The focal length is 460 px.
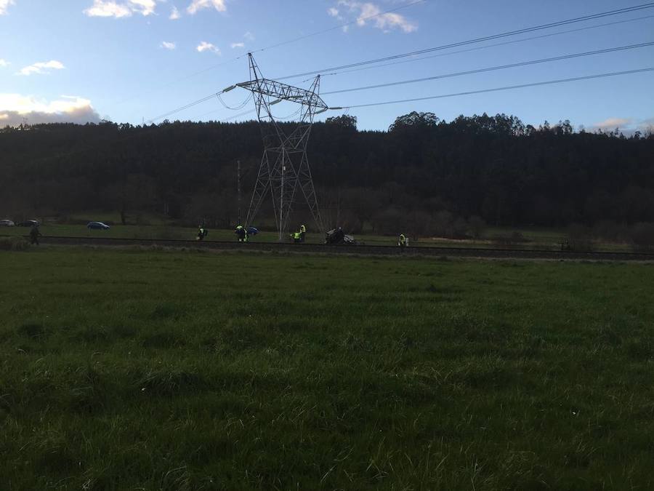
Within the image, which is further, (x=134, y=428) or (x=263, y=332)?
(x=263, y=332)

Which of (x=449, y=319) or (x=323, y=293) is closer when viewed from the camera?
(x=449, y=319)

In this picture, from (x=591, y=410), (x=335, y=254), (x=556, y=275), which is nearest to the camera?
(x=591, y=410)

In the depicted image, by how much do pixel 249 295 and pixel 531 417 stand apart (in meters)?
7.91

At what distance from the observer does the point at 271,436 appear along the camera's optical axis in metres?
3.73

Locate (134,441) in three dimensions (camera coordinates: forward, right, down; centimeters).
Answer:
(358, -149, 151)

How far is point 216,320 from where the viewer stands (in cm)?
777

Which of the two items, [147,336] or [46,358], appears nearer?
[46,358]

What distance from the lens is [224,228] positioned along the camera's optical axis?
2977 inches

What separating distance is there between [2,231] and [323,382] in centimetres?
5069

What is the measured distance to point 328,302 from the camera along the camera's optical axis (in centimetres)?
987

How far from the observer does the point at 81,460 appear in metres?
3.33

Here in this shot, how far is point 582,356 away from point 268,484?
198 inches

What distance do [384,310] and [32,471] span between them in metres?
6.81

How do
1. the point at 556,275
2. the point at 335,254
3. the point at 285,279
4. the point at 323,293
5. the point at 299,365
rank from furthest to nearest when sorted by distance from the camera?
the point at 335,254
the point at 556,275
the point at 285,279
the point at 323,293
the point at 299,365

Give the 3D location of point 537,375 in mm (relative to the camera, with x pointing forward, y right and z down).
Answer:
(5500, 2492, 1541)

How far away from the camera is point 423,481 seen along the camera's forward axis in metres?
3.18

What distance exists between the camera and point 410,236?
5931 cm

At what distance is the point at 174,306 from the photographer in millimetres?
8914

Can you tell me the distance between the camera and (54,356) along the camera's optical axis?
5586 mm

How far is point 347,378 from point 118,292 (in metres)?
7.96

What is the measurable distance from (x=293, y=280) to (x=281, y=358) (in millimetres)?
8976

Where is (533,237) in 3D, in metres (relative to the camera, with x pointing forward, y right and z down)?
(61.50, 27.38, -1.06)
